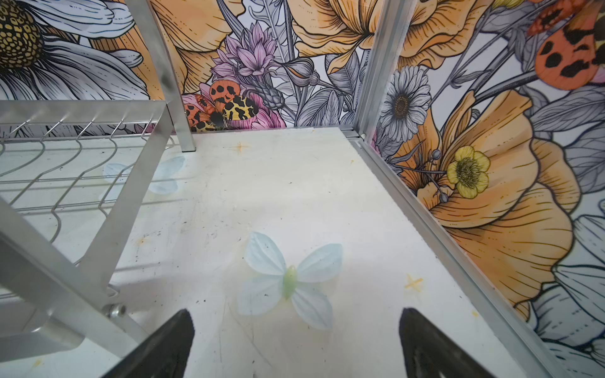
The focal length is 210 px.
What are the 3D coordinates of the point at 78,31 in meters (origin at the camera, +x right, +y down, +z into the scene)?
(-0.302, -0.219, 0.294)

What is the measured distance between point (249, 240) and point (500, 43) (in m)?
0.348

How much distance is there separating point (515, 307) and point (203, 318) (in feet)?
1.129

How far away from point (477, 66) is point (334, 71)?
22.7 centimetres

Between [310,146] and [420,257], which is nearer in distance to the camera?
[420,257]

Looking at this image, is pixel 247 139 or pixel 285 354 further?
pixel 247 139

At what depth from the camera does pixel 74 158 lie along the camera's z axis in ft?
0.995

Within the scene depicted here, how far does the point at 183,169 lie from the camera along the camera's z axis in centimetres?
30.7

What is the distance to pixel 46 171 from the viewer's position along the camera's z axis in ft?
0.925

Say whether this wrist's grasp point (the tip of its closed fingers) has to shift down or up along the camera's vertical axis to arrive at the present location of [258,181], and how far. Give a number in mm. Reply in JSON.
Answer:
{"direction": "up", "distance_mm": 75}

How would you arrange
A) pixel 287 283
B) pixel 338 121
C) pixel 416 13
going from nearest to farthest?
pixel 287 283
pixel 416 13
pixel 338 121

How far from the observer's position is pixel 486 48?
0.251m

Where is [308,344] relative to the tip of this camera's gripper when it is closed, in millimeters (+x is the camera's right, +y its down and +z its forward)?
(11, 58, 75)

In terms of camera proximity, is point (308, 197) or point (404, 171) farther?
point (404, 171)

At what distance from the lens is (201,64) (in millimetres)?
353

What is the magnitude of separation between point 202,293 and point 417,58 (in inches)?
17.12

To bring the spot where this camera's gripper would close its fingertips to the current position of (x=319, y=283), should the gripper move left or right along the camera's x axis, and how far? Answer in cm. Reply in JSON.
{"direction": "right", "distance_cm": 2.4}

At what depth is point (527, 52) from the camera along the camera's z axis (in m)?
0.218

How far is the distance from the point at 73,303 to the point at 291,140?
336mm

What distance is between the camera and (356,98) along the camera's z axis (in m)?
0.459

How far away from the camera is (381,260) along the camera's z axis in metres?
0.227

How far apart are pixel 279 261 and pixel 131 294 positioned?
132 mm

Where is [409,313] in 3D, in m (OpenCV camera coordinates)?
(0.046, 0.043, 0.087)

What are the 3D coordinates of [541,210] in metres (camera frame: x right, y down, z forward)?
(0.253, 0.010, 0.218)

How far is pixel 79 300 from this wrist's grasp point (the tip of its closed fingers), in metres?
0.105

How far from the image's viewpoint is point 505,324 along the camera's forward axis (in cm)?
21.2

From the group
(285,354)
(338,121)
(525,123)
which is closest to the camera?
(285,354)
